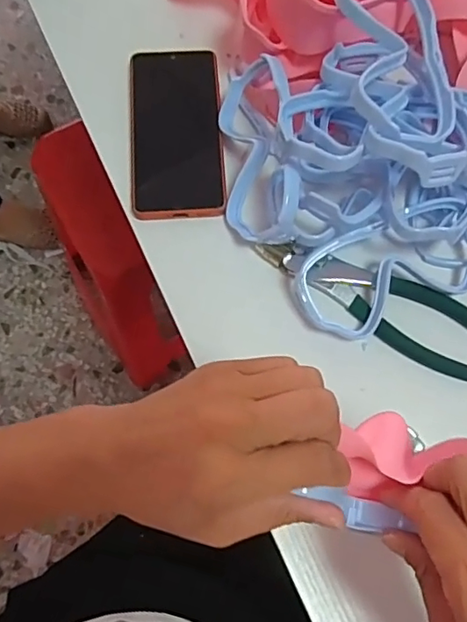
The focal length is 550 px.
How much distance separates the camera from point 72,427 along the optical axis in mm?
272

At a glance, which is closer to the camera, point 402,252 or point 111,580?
point 402,252

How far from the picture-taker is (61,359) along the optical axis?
121.6cm

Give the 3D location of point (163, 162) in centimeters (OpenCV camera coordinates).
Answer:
(-5.8, -12.4, 45.5)

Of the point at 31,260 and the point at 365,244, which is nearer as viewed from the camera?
the point at 365,244

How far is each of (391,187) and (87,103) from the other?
0.906 ft

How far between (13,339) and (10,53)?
2.709ft

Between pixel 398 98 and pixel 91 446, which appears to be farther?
pixel 398 98

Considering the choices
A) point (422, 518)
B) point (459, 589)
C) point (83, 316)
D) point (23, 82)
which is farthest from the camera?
point (23, 82)

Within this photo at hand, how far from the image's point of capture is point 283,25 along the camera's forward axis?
0.434 m

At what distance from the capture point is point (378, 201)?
0.415 metres

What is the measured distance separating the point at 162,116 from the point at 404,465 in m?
0.340

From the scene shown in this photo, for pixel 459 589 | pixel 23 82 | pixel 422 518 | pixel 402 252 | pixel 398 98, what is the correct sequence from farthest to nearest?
pixel 23 82 → pixel 402 252 → pixel 398 98 → pixel 422 518 → pixel 459 589

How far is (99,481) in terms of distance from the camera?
0.818 feet

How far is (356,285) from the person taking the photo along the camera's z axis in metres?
0.431

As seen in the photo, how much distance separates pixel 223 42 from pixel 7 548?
1.033 m

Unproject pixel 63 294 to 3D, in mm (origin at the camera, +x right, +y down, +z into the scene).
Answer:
(-390, -39, 1261)

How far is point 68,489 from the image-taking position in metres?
0.253

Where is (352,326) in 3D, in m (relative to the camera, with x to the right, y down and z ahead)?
(0.093, 0.012, 0.425)

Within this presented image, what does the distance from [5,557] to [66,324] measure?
0.484 meters

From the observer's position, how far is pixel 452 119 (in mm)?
370

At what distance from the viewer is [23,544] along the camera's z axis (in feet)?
3.639

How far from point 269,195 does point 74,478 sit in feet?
0.909
